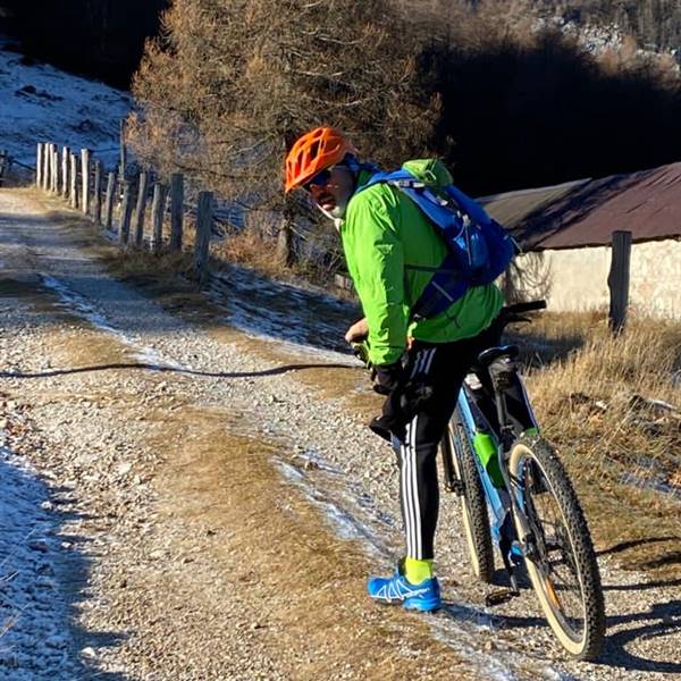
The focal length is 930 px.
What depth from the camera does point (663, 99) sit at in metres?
66.5

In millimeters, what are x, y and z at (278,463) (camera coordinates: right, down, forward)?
(-399, 794, 5996)

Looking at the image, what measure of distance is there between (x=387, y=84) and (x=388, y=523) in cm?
1746

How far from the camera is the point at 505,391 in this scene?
3.73m

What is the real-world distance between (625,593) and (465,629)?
942 millimetres

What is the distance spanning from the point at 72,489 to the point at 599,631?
3.58 meters

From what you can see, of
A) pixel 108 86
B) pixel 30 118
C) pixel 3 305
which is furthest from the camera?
pixel 108 86

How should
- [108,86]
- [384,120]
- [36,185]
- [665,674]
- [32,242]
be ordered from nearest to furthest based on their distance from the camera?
1. [665,674]
2. [32,242]
3. [384,120]
4. [36,185]
5. [108,86]

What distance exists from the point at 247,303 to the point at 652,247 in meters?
13.9

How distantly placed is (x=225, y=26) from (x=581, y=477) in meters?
18.2

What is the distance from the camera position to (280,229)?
72.3 feet

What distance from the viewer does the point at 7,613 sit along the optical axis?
402cm

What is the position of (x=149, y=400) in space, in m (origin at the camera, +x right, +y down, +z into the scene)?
(-1.56, 0.49, 7.58)

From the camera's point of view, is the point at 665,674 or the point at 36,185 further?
the point at 36,185

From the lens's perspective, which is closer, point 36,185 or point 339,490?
point 339,490

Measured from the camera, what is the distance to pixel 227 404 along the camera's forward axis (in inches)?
298

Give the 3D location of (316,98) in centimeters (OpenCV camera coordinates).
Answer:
(-55, -542, 2081)

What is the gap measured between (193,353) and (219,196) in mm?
13732

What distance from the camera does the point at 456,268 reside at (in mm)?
3561

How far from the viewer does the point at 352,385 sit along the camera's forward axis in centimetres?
831

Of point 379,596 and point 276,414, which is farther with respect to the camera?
point 276,414

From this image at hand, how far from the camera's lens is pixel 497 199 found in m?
36.8

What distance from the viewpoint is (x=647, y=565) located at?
4.55 metres
